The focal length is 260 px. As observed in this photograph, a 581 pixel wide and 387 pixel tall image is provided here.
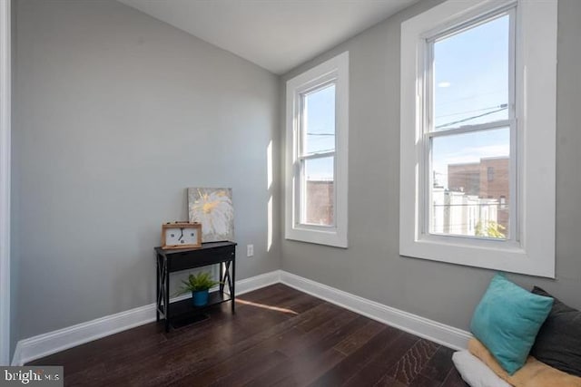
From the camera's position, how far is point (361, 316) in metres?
2.33

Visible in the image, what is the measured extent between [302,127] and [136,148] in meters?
1.81

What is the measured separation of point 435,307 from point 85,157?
2876 millimetres

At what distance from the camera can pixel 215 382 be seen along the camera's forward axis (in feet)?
4.99

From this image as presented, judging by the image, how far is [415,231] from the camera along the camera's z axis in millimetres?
2062

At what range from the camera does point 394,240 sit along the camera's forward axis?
220 centimetres

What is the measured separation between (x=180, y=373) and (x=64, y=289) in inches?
41.6

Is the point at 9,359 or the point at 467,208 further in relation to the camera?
the point at 467,208

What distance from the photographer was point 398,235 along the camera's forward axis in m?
2.16

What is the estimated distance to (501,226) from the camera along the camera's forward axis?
5.73ft

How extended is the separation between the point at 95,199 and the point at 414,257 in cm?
254

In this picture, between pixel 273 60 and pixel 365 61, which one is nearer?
pixel 365 61

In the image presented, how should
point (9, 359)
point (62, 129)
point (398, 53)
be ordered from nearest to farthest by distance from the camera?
point (9, 359), point (62, 129), point (398, 53)

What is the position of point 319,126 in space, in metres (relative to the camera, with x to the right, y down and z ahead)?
(0.33, -0.78, 2.99)

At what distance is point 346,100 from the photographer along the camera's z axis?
8.34 ft

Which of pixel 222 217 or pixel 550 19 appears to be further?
pixel 222 217

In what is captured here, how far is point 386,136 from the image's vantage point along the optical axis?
7.39 ft

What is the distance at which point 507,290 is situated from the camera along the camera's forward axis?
4.99ft

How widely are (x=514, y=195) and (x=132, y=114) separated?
114 inches

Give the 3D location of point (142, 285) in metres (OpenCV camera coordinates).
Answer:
(-1.26, 0.79, 2.20)

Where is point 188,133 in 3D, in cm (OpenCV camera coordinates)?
(-98, -58, 247)

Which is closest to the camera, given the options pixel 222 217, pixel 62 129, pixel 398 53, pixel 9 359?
pixel 9 359

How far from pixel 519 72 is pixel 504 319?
1.50 metres
